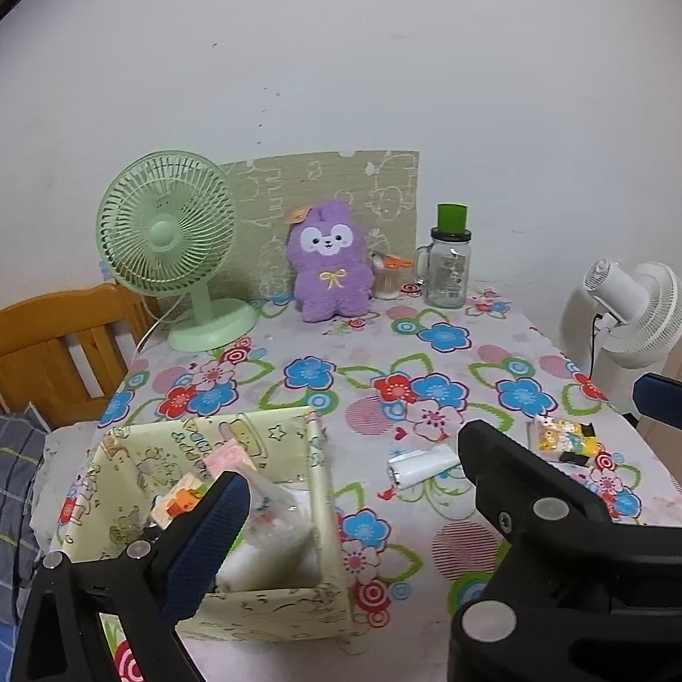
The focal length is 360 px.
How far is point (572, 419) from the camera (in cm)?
39.4
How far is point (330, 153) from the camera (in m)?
0.56
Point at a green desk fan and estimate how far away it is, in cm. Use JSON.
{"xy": [169, 215], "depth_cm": 35.8}
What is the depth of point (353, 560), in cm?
25.9
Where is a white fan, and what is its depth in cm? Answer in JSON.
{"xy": [645, 303], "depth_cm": 66.8}
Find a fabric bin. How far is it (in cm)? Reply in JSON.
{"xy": [136, 461], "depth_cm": 25.2}
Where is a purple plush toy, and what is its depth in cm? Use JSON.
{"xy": [325, 251], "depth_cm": 56.2}
